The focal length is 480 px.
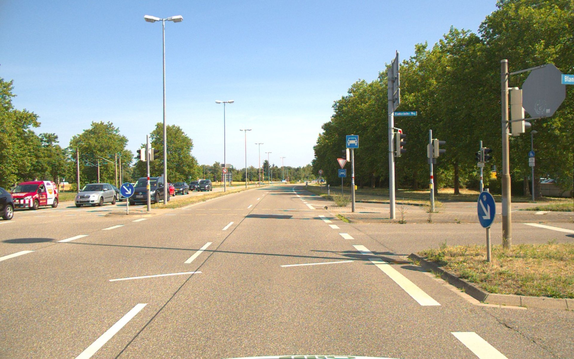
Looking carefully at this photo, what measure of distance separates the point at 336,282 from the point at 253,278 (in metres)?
1.29

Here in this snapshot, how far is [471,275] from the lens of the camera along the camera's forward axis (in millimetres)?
7146

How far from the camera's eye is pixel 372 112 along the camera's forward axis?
2044 inches

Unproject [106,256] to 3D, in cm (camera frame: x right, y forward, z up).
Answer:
(-366, 956, -152)

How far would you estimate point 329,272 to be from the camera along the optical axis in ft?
26.3

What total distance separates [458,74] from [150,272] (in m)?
31.2

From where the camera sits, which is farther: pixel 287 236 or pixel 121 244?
pixel 287 236

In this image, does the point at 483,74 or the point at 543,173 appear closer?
the point at 543,173

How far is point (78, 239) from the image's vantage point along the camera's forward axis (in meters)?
12.4

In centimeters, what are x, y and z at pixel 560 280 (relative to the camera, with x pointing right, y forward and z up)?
(360, 646, -133)

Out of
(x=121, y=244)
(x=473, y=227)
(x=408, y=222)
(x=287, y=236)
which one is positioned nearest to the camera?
(x=121, y=244)

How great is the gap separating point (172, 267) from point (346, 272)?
305 centimetres

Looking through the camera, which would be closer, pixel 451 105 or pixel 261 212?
pixel 261 212

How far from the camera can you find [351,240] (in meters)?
12.3

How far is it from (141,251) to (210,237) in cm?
266

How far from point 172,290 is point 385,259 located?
4350mm

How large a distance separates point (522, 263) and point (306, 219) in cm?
1170

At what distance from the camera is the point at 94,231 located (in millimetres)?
14279

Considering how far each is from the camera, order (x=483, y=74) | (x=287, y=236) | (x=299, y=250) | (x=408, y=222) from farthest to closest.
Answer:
(x=483, y=74) → (x=408, y=222) → (x=287, y=236) → (x=299, y=250)

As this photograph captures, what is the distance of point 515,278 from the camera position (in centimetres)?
685

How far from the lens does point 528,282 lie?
254 inches

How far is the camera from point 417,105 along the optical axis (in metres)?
47.1

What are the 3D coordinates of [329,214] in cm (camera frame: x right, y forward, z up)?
(170, 2152, -163)
